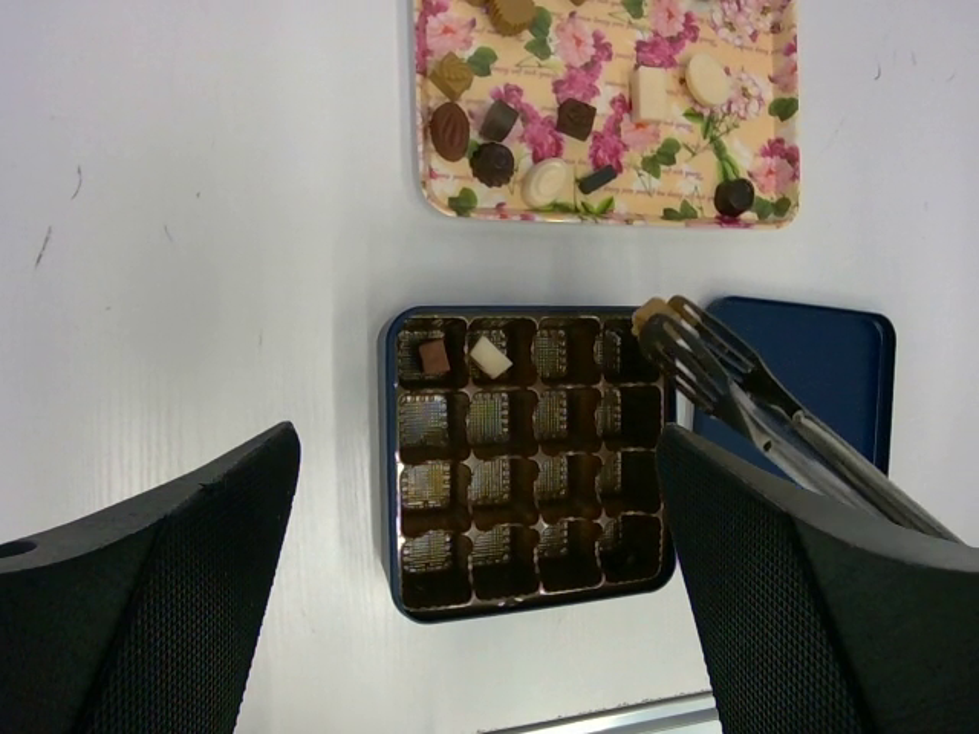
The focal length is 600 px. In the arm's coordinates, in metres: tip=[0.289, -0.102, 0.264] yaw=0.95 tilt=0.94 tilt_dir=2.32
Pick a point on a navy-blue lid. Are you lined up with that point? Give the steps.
Navy-blue lid: at (831, 355)
Where the gripper would land if lowered vertically: (387, 413)
Error right in the image ≈ 0.363 m
Error up in the image ≈ 0.041 m
Image right, in the arm's axes = (cos(yaw), sin(yaw)) = (cos(0.95), sin(0.95)) = (0.582, 0.813)
Image up, in the arm's axes = (-sin(yaw), cos(yaw)) = (-0.813, 0.582)
Move = error right × image right + error up × image up = 0.363 × (0.582, 0.813) + 0.041 × (-0.813, 0.582) = (0.178, 0.319) m
Target = tip + move = (0.289, -0.102) + (0.178, 0.319) = (0.467, 0.217) m
Length of the move = √(0.178² + 0.319²) = 0.365 m
Lined up (within 0.02 m)? 0.365 ≥ 0.02, so no
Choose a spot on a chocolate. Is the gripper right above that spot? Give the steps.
Chocolate: at (491, 161)
Where the gripper would land if lowered vertically: (387, 413)
Error right in the image ≈ 0.071 m
Error up in the image ≈ 0.164 m
Image right, in the arm's axes = (cos(yaw), sin(yaw)) = (cos(0.95), sin(0.95)) = (0.582, 0.813)
Image up, in the arm's axes = (-sin(yaw), cos(yaw)) = (-0.813, 0.582)
Move = error right × image right + error up × image up = 0.071 × (0.582, 0.813) + 0.164 × (-0.813, 0.582) = (-0.092, 0.153) m
Target = tip + move = (0.289, -0.102) + (-0.092, 0.153) = (0.197, 0.051) m
Length of the move = √((-0.092)² + 0.153²) = 0.179 m
Lined up (within 0.02 m)? 0.179 ≥ 0.02, so no
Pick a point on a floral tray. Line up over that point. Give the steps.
Floral tray: at (578, 52)
Where the gripper would land if lowered vertically: (387, 413)
Error right in the image ≈ 0.135 m
Error up in the image ≈ 0.249 m
Image right, in the arm's axes = (cos(yaw), sin(yaw)) = (cos(0.95), sin(0.95)) = (0.582, 0.813)
Image up, in the arm's axes = (-sin(yaw), cos(yaw)) = (-0.813, 0.582)
Move = error right × image right + error up × image up = 0.135 × (0.582, 0.813) + 0.249 × (-0.813, 0.582) = (-0.124, 0.255) m
Target = tip + move = (0.289, -0.102) + (-0.124, 0.255) = (0.165, 0.153) m
Length of the move = √((-0.124)² + 0.255²) = 0.284 m
Already lined up (within 0.02 m)? 0.284 ≥ 0.02, so no
